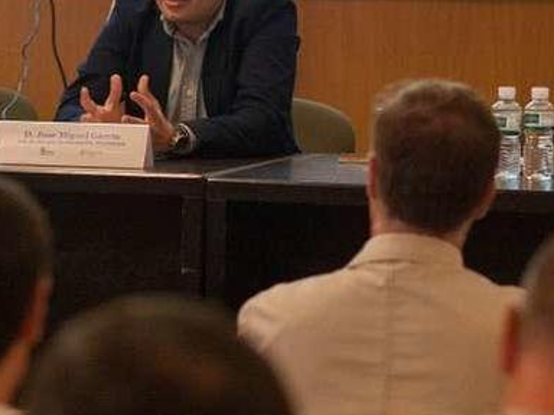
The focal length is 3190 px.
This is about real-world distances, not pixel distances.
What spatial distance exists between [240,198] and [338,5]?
4914mm

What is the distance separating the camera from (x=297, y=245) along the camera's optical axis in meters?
6.24

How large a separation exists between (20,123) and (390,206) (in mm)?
2153

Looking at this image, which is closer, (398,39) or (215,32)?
(215,32)

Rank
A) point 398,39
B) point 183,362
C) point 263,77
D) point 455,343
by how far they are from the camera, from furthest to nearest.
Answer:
point 398,39 → point 263,77 → point 455,343 → point 183,362

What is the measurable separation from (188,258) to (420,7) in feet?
15.9

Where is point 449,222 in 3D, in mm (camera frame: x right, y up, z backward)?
(221, -19, -4098)

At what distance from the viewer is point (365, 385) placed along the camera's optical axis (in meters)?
3.71

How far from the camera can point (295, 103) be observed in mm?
8482

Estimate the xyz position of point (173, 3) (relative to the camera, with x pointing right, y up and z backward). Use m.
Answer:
(-0.24, 0.47, -7.31)

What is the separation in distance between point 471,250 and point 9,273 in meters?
3.61

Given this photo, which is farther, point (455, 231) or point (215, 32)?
point (215, 32)

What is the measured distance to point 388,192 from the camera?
4.14m

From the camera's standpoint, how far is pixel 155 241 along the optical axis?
6084mm

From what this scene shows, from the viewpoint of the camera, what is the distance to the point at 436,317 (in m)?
3.74

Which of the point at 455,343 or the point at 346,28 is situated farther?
the point at 346,28

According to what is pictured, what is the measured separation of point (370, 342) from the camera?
3740 millimetres

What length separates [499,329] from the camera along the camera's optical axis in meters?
3.71

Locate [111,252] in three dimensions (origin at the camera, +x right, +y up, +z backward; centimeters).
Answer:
(-32, -9, -613)

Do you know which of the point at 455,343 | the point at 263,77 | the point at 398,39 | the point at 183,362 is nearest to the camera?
the point at 183,362

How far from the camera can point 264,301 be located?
395 cm

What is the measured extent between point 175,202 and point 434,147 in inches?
75.7

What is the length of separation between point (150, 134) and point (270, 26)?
1.25 m
